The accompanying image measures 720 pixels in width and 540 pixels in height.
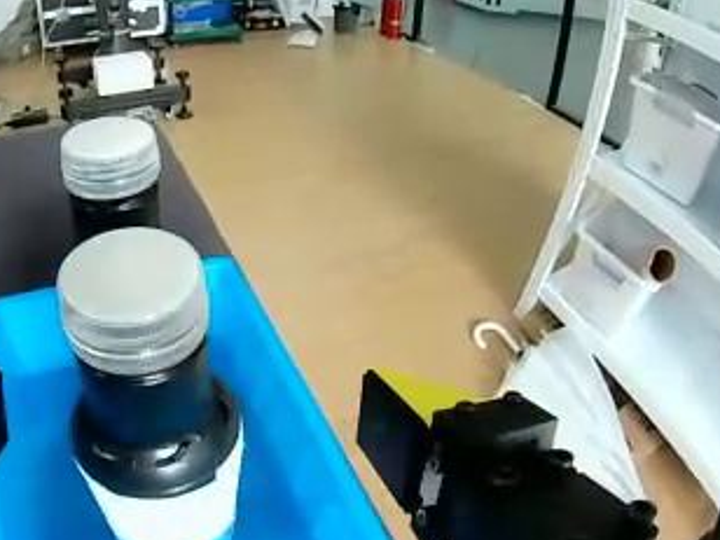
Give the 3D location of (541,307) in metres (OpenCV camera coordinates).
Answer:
(0.597, 0.132, 1.535)

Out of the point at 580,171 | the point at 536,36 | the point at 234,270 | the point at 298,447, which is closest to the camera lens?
the point at 298,447

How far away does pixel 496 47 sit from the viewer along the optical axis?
3.443 meters

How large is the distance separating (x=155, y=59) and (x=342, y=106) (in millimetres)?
1106

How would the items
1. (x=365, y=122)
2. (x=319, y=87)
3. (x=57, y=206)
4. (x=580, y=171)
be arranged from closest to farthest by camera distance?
(x=57, y=206)
(x=580, y=171)
(x=365, y=122)
(x=319, y=87)

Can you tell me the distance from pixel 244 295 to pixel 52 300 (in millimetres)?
123

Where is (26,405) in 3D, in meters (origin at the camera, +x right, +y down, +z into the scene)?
(-0.212, 0.100, 0.267)

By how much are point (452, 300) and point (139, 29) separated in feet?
9.257

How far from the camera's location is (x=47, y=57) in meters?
2.912

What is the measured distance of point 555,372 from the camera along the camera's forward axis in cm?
123.0

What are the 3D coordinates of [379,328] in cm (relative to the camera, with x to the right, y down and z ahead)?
(6.4, 17.4, 148.6)

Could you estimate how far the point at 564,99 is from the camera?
3.115 metres

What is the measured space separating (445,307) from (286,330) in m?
0.523

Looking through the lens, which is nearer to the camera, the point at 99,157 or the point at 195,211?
the point at 99,157

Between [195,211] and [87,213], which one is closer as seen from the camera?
[87,213]

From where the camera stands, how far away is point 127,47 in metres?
2.143

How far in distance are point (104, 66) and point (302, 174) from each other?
1140mm

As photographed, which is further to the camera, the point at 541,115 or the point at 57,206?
the point at 541,115

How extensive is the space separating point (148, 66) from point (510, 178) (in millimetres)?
1891

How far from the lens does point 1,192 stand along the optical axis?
1.458 ft

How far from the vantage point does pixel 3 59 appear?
281.5 cm

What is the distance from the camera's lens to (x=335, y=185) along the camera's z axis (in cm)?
205.0

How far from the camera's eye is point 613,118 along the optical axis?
105.33 inches
